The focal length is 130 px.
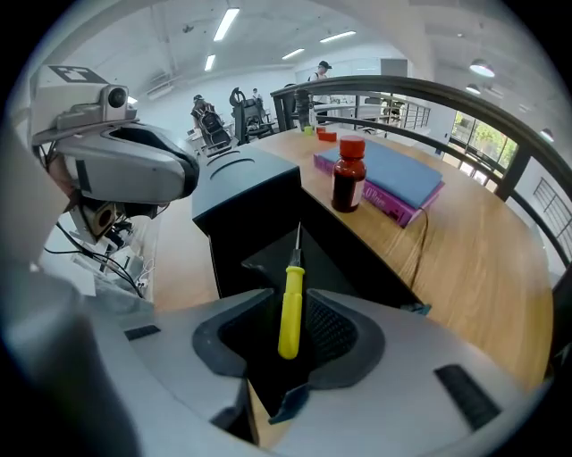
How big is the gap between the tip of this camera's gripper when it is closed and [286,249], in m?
0.072

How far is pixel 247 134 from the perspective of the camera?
1219 mm

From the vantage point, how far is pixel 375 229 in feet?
0.551

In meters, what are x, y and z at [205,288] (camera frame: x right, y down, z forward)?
(-0.114, 0.088, 0.154)

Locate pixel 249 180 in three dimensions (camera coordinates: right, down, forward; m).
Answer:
(-0.052, -0.056, 0.167)

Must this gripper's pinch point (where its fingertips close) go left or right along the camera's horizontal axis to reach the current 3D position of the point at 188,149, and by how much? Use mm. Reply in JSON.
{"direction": "left", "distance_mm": 60}

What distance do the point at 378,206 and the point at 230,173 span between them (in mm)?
240

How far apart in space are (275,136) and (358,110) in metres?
2.196

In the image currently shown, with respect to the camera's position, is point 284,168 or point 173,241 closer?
point 284,168

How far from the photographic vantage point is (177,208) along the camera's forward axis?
0.304 m

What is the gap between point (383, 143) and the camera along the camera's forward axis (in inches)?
14.92

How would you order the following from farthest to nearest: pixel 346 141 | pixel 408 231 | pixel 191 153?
pixel 408 231, pixel 346 141, pixel 191 153

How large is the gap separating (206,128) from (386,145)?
240.5 centimetres

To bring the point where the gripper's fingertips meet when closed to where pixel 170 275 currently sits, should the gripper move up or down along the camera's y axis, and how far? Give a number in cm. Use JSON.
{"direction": "down", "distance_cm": 3.3}

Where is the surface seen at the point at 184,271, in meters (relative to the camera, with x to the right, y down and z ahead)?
(-0.165, 0.076, 0.174)

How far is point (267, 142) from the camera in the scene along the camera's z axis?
21.69 inches

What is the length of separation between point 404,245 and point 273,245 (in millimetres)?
176

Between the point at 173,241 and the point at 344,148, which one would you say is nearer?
the point at 344,148

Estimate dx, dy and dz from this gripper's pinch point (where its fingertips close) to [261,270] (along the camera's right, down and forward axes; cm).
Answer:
(-2.8, 0.5, 5.5)

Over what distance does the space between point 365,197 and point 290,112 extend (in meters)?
1.193

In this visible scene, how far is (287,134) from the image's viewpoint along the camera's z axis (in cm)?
59.3

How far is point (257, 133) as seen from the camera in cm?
251.0

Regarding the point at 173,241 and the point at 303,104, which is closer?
the point at 173,241

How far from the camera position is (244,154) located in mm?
248

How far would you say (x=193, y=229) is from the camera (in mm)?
234

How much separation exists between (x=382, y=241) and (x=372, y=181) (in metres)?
0.091

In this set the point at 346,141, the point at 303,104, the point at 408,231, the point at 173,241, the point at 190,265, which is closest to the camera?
the point at 346,141
